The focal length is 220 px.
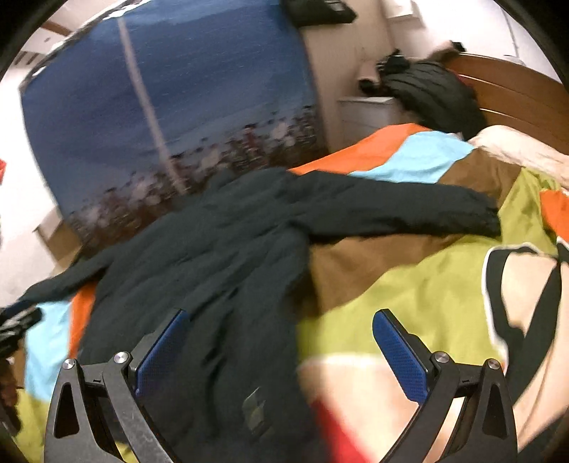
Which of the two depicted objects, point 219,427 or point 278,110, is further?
point 278,110

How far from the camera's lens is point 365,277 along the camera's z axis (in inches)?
11.84

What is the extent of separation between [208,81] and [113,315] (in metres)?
0.92

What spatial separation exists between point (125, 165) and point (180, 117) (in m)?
0.33

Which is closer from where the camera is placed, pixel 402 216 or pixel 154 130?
pixel 402 216

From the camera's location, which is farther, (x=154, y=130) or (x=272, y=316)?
(x=154, y=130)

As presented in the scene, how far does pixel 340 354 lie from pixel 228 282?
194 millimetres

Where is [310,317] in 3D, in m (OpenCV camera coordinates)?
(0.040, 0.091, 0.276)

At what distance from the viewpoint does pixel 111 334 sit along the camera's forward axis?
0.26 m

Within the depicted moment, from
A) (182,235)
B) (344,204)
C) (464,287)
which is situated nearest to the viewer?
(464,287)

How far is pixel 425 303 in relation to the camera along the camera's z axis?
0.785ft

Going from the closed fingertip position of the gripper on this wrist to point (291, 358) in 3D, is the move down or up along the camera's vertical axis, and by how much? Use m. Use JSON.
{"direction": "down", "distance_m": 0.071}

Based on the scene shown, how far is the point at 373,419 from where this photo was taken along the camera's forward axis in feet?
0.54

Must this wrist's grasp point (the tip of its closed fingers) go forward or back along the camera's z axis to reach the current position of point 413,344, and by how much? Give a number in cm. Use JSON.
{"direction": "back", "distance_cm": 5.4}

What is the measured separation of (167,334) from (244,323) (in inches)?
5.75

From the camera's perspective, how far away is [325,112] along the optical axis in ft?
3.34

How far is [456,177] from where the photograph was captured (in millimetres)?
365

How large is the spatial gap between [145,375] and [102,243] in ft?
4.25

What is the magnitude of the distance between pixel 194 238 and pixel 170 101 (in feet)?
2.32

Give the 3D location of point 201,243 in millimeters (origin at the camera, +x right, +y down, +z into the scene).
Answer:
(-160, -10, 421)

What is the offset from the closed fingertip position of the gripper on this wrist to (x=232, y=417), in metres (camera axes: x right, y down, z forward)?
(-0.049, 0.134, 0.039)

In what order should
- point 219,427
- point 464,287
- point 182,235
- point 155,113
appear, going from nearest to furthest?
point 219,427
point 464,287
point 182,235
point 155,113

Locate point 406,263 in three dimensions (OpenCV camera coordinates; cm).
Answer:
(19.4, 2.4, 30.0)

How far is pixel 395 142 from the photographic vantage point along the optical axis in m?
0.50

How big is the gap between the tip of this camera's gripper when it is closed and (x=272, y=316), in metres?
0.10

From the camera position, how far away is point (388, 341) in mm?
92

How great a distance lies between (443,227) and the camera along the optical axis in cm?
30.4
